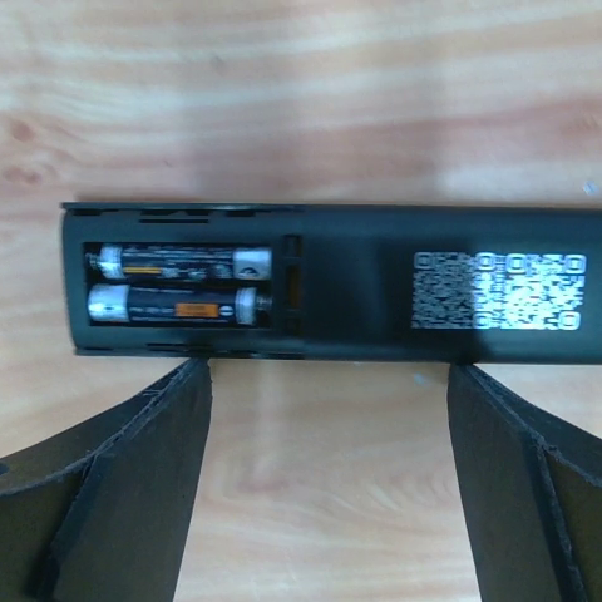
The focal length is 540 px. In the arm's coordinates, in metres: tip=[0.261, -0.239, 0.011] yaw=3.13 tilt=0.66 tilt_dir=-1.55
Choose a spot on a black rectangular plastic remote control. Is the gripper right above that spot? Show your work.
Black rectangular plastic remote control: at (361, 284)
Spot straight below the gripper: (328, 366)
Gap right in the picture ≈ 0.008 m
Gap up in the picture ≈ 0.027 m
Picture right, in the arm's axes = (cos(yaw), sin(yaw)) = (cos(3.13), sin(3.13)) = (-1.000, 0.012)
Picture up, in the arm's axes = (-sin(yaw), cos(yaw)) = (-0.012, -1.000)
Move = gap right · picture right + gap up · picture up = 0.008 · (-1.000, 0.012) + 0.027 · (-0.012, -1.000) = (-0.008, -0.027) m
Goal = tip + move = (0.261, -0.239) + (-0.008, -0.027) = (0.253, -0.266) m
Length of the move = √((-0.008)² + (-0.027)²) = 0.028 m
Lined up (within 0.02 m)? 0.028 ≥ 0.02, so no
